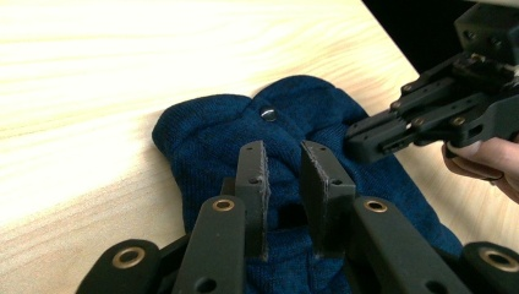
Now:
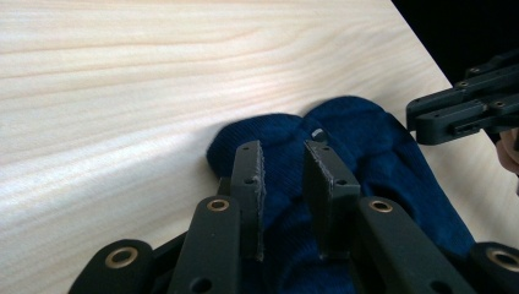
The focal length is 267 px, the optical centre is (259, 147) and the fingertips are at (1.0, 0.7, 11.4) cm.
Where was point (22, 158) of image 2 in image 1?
out of view
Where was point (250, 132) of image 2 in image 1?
[192, 112]
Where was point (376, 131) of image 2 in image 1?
[325, 106]
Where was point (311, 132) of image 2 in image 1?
[261, 112]
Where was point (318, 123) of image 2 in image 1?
[267, 101]
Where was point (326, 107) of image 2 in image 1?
[275, 87]
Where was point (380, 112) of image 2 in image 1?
[329, 88]
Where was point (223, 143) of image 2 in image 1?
[165, 123]
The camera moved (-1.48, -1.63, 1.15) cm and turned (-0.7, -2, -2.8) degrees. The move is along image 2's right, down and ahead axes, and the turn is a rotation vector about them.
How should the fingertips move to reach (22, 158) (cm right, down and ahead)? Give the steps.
Same point in image 1: out of view, so can't triangulate
Depth ≈ 10.9 cm
Right of the camera = (x - centre x) * depth / focal length = (22 - 259) * 10.9 / 267 = -9.7 cm
Down from the camera = (y - centre y) * depth / focal length = (158 - 147) * 10.9 / 267 = 0.4 cm
From the fingertips = (right, down, depth) - fingertips = (-9.7, 0.4, 10.9) - (1.0, 0.7, 11.4) = (-10.7, -0.3, -0.5) cm
Between the fingers? no
